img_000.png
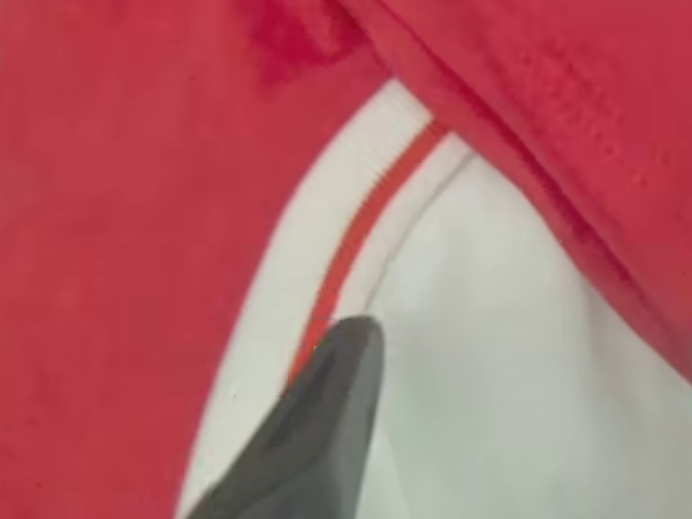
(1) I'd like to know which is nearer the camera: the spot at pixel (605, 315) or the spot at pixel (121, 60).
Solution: spot at pixel (605, 315)
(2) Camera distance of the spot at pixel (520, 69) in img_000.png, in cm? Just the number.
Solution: 13.2
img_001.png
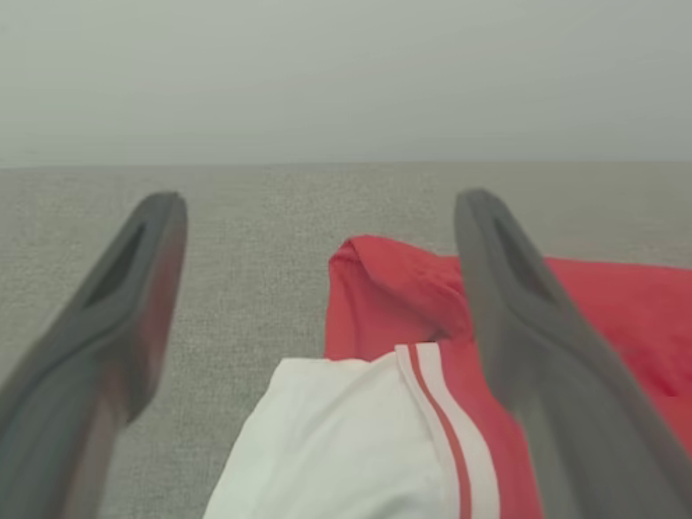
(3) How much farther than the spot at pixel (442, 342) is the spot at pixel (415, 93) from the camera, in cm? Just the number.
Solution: 38.1
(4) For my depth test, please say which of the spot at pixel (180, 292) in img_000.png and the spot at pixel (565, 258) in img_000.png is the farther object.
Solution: spot at pixel (180, 292) in img_000.png
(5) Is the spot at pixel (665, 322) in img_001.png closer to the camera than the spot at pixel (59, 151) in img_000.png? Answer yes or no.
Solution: no
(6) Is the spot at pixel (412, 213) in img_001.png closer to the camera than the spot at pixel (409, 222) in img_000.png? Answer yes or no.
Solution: no
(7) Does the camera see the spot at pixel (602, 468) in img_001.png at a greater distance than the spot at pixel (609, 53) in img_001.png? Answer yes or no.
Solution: no
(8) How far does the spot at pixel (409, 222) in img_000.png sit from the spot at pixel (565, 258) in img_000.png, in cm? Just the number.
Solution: 2.7
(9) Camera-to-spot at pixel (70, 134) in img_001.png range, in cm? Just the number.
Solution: 66.8
